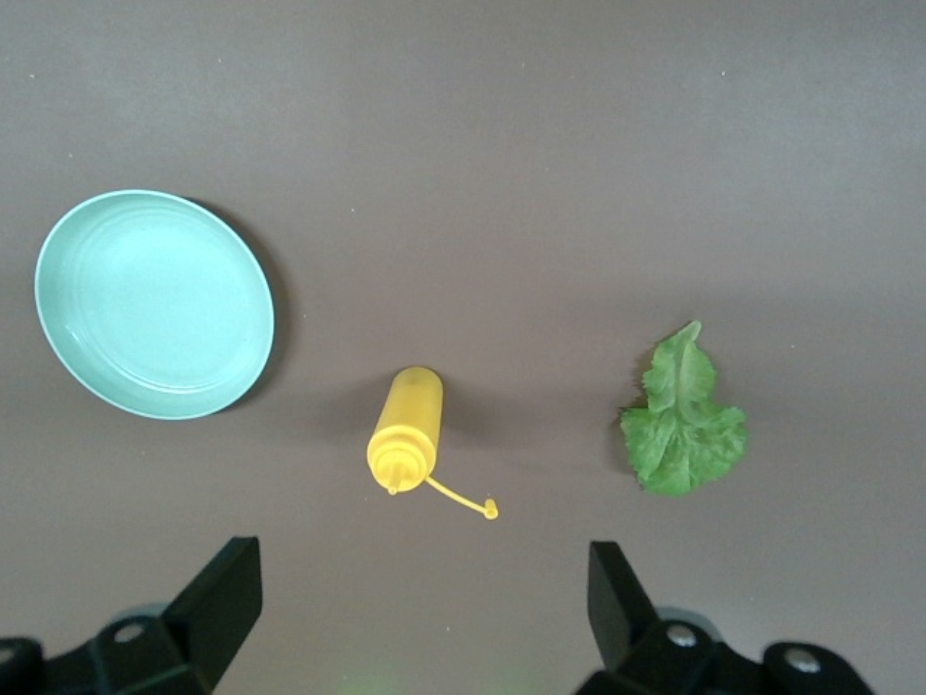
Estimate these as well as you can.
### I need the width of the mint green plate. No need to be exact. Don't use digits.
twenty centimetres

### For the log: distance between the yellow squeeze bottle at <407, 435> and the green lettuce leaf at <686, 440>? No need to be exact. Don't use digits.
twenty-nine centimetres

